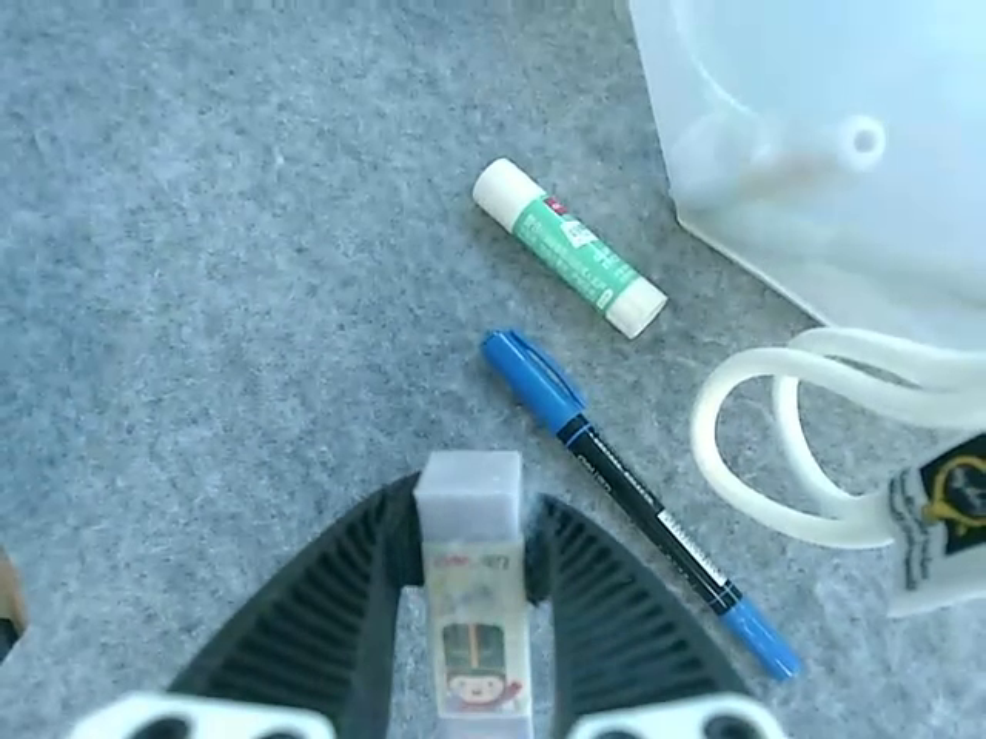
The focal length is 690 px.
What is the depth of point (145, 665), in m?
0.19
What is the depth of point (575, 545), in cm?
11.0
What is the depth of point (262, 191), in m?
0.26
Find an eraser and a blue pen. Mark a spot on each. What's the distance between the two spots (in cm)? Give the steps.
Eraser: pixel (470, 608), depth ≈ 11.8 cm
Blue pen: pixel (618, 476), depth ≈ 22.1 cm
Gap in the image plane ≈ 4.2 cm
Depth gap = 22.1 − 11.8 = 10.3 cm
Distance = √(gap in the image plane² + depth gap²) = √(4.2² + 10.3²) = 11.1 cm
